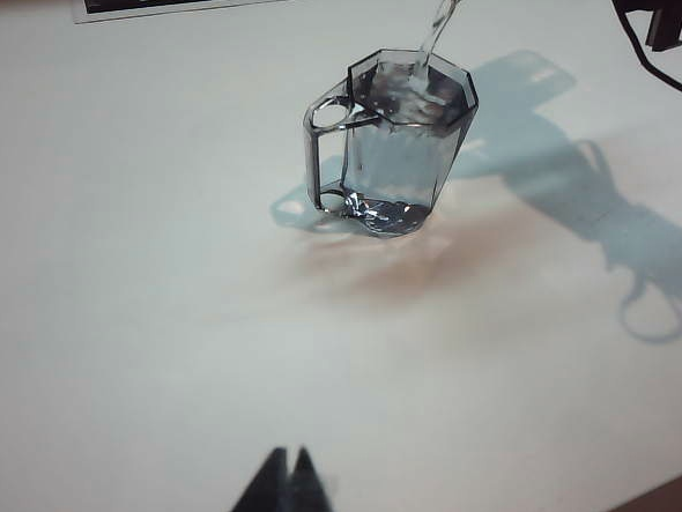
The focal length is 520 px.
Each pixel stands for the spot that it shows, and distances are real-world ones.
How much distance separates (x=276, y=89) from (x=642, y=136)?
0.333 m

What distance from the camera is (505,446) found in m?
0.290

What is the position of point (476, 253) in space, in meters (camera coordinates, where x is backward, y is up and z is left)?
(-0.375, 0.002, -0.097)

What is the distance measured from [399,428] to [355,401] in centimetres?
2.8

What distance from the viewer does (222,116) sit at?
448mm

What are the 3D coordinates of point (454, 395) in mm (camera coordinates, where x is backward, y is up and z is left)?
(-306, -82, -66)

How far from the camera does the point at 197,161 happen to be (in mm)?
411

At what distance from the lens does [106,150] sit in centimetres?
41.0

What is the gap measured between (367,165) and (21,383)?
235mm

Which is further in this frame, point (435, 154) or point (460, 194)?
point (460, 194)

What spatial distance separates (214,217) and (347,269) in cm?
10.4

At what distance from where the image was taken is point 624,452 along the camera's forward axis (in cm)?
29.3

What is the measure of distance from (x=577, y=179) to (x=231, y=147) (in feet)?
0.930

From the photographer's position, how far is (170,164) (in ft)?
1.332

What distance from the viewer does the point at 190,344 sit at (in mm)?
313

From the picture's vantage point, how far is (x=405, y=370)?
0.314 metres

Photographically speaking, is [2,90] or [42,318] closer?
[42,318]

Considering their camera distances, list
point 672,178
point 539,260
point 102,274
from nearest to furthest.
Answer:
point 102,274 → point 539,260 → point 672,178

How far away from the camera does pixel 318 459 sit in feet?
0.910

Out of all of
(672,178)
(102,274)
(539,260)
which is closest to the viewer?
(102,274)

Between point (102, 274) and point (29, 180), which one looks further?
point (29, 180)

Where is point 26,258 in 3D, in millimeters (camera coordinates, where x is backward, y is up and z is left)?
(-342, -2, 204)

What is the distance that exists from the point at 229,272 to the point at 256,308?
34 millimetres
